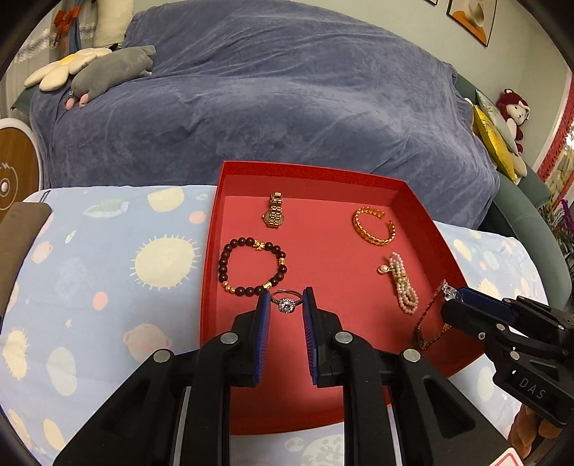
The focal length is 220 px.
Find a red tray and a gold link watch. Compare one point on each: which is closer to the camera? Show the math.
Red tray: at (211, 251), depth ≈ 15.8 cm
Gold link watch: at (276, 215), depth ≈ 23.7 cm
Comparison: 15.8 < 23.7
Closer to the camera: red tray
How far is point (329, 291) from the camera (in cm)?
20.1
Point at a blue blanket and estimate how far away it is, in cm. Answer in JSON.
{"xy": [287, 108], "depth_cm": 56.8}
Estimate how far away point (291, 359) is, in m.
0.156
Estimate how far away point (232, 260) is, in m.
0.203
